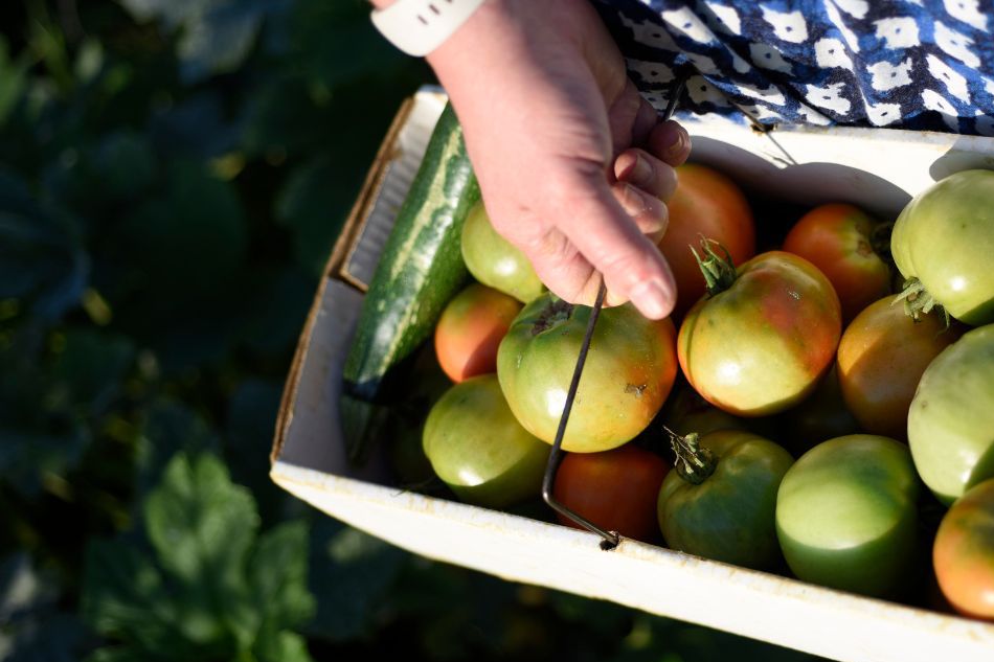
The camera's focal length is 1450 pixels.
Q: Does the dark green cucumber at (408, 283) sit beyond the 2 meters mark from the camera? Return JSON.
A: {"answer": false}
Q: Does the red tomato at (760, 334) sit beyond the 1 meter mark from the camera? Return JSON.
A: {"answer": false}
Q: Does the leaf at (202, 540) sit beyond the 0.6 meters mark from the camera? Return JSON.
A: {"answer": true}
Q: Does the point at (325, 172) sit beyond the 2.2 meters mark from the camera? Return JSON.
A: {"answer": false}
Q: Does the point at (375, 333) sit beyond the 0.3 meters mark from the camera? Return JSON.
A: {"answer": true}
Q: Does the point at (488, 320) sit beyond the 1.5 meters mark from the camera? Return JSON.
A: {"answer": false}
